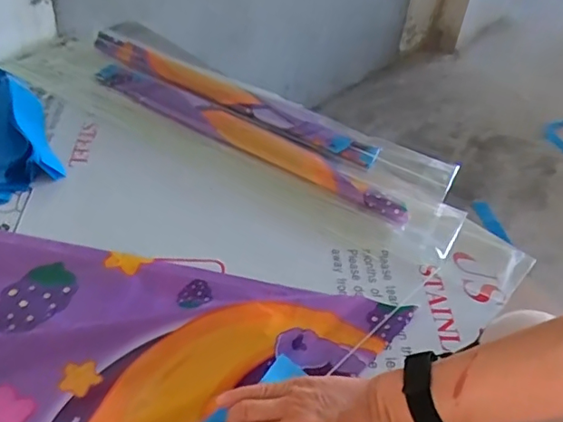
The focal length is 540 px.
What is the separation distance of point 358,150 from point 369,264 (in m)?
0.20

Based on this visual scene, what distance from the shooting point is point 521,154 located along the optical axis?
1441mm

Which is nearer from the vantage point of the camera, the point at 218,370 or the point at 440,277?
the point at 218,370

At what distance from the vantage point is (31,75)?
0.83 meters

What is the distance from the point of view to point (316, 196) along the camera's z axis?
0.69 m

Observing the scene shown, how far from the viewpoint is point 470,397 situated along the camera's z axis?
37.8cm

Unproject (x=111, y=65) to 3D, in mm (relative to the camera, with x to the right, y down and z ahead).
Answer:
(-269, -230, 855)

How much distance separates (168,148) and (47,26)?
352mm

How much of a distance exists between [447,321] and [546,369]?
0.750 feet

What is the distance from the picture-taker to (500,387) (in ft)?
1.20

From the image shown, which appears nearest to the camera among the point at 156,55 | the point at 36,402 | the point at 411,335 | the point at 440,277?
the point at 36,402

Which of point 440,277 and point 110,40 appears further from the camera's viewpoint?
point 110,40

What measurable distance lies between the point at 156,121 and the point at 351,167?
0.28 meters

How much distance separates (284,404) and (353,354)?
128 millimetres

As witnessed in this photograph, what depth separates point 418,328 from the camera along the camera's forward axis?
562 millimetres

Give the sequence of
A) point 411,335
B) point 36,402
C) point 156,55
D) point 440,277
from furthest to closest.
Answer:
point 156,55 > point 440,277 > point 411,335 > point 36,402

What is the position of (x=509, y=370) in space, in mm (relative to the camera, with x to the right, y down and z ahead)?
(152, 107, 363)

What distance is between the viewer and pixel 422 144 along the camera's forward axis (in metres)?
1.51

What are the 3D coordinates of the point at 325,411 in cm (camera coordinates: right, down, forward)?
(3.5, 15.7, 42.5)

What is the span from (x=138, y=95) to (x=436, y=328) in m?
0.53

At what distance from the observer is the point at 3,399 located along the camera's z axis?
473mm

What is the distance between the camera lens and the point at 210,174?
2.327 feet
